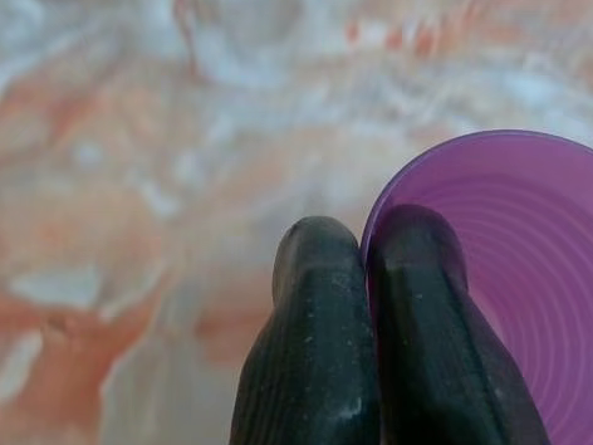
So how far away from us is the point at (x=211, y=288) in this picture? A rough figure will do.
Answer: Roughly 20 cm from the viewpoint.
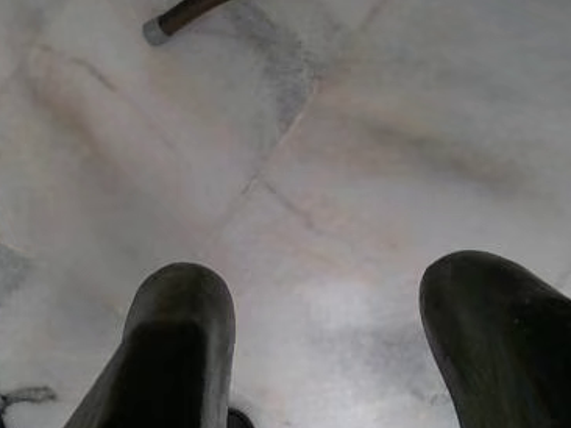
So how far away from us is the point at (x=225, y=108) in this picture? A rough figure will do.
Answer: Roughly 69 cm from the viewpoint.
